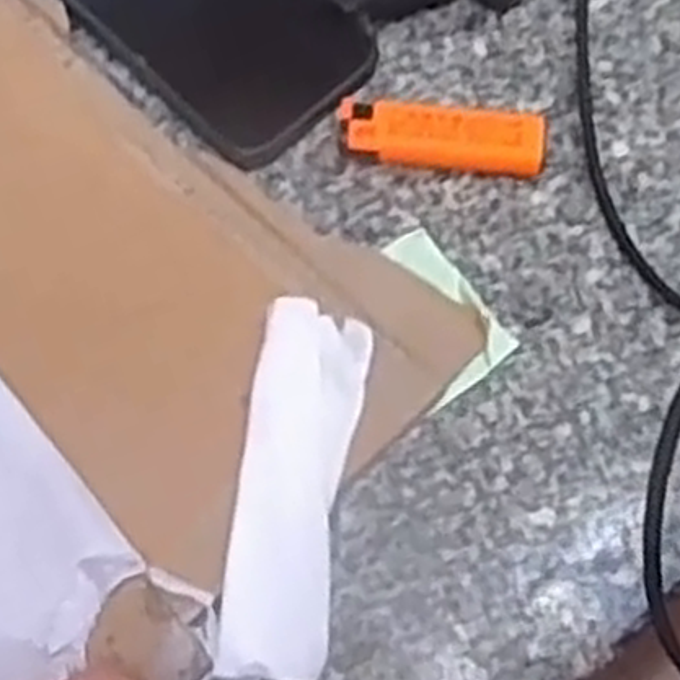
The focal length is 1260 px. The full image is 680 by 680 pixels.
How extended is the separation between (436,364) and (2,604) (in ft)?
0.589

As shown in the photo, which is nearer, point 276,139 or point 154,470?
point 154,470

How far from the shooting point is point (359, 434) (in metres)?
0.461

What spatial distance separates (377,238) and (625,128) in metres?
0.112

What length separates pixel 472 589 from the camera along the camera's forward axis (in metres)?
0.445

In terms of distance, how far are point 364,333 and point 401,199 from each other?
65mm

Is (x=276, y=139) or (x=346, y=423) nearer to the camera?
(x=346, y=423)

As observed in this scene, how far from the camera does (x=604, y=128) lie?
20.68 inches

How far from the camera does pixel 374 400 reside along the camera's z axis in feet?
1.543

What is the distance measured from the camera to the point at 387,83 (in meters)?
0.529

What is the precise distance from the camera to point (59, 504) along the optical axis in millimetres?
431

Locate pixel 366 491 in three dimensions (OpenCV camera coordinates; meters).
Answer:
(0.010, 0.055, 0.458)

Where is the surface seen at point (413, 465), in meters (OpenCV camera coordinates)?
(0.027, 0.046, 0.463)

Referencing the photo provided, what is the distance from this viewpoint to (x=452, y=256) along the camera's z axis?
500 millimetres

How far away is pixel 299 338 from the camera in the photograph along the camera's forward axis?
18.26 inches

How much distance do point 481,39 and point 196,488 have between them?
0.228 m

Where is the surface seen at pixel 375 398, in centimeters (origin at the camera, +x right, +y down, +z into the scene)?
(1.3, 2.2, 47.0)

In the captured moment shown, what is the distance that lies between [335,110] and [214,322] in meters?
0.104

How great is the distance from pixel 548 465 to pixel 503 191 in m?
0.115

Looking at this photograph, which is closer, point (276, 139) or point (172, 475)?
point (172, 475)

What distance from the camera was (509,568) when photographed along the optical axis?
1.471 ft
